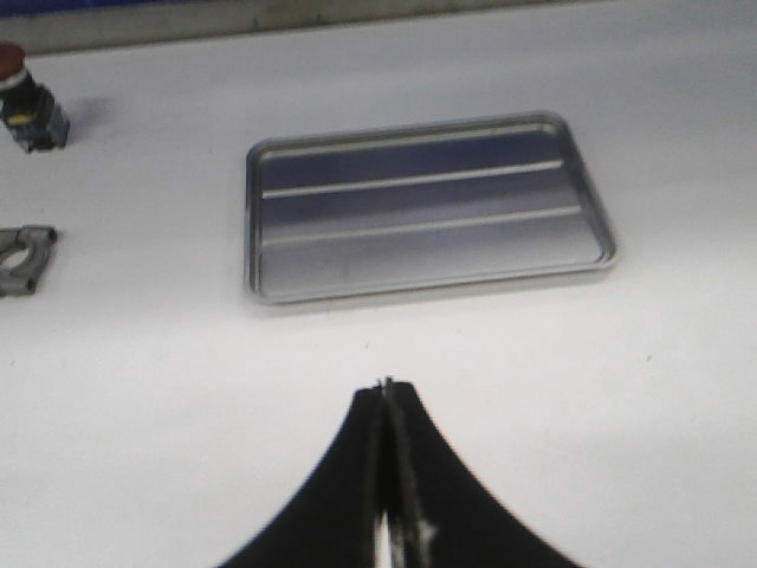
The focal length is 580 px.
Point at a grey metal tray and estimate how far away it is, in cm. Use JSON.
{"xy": [481, 200], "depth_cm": 39.9}
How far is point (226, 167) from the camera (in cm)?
43.3
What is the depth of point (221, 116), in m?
0.46
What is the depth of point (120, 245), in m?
0.40
